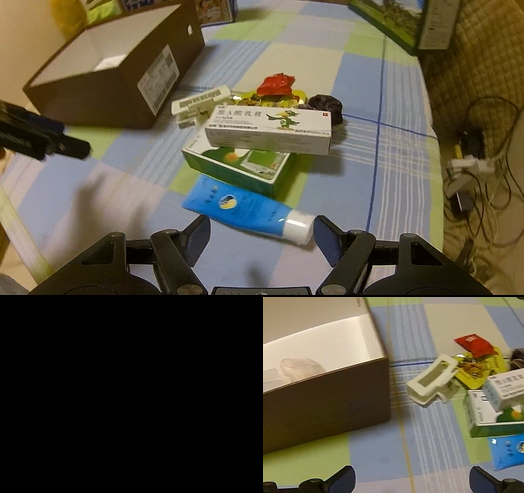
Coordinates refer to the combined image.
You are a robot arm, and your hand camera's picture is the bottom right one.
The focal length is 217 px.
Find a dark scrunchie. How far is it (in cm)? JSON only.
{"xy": [522, 357], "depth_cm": 32.5}
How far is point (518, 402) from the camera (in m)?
0.26
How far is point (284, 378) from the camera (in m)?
0.22
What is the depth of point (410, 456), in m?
0.26
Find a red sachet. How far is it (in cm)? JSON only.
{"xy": [473, 344], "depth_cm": 33.0}
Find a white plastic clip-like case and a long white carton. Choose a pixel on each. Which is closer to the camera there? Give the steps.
White plastic clip-like case: pixel (432, 379), depth ≈ 29.7 cm
Long white carton: pixel (522, 385), depth ≈ 25.4 cm
Comparison: 25.4 < 29.7
Closer: long white carton
